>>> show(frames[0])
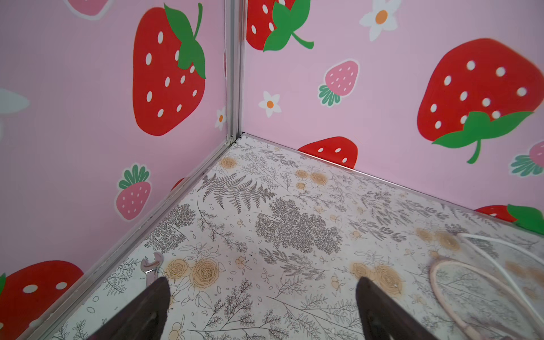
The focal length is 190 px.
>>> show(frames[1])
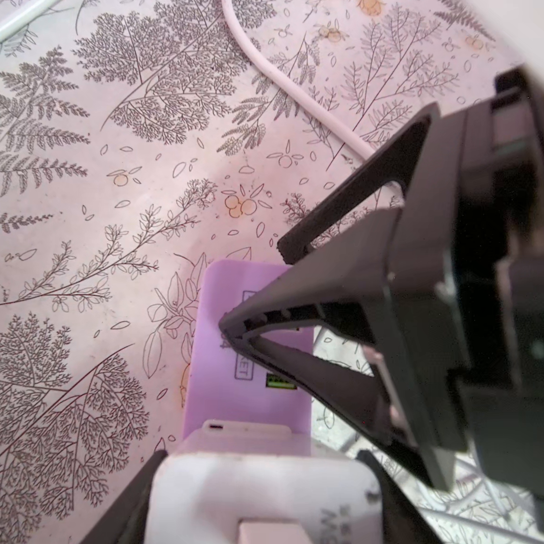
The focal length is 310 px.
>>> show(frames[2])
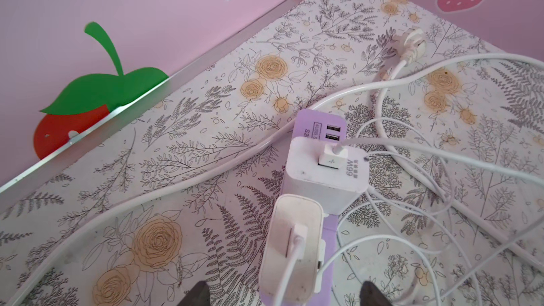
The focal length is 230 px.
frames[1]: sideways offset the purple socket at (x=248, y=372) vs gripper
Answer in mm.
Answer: 6 mm to the left
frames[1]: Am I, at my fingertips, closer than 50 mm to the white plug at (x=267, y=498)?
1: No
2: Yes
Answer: 2
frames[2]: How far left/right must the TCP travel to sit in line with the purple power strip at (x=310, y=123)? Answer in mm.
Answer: 20 mm to the right
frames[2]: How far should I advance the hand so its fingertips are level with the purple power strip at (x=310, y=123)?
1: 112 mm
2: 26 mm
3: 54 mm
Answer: 1
